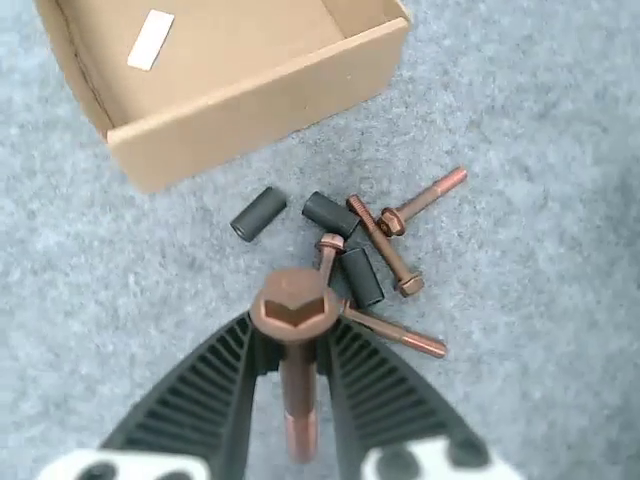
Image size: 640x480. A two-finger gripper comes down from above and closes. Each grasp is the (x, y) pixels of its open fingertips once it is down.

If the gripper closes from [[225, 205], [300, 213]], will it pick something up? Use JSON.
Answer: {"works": false, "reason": "blocked"}

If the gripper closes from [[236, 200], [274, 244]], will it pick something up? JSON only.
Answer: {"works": true}

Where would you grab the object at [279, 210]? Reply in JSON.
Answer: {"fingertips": [[225, 249], [292, 189]]}

